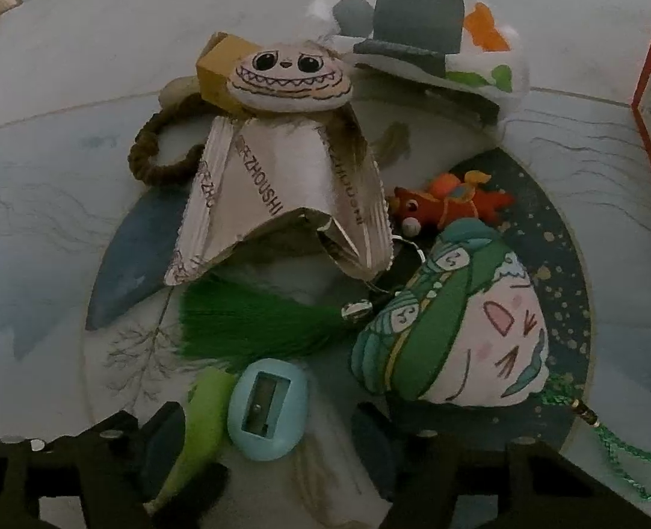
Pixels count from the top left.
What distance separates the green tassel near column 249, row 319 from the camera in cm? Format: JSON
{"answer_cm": 19.2}
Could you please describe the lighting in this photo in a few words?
Dim and rather dark
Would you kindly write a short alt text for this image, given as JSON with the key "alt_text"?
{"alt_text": "A robot gripper's view of small toys, trinkets and a wrapped packet gathered on a patterned surface"}
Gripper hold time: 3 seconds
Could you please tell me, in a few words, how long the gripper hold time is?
3 seconds
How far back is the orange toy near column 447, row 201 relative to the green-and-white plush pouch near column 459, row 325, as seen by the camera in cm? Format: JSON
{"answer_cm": 5.9}
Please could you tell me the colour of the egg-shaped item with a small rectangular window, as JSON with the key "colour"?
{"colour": "light blue"}
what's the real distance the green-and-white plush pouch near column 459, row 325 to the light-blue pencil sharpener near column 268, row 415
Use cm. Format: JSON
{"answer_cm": 7.7}
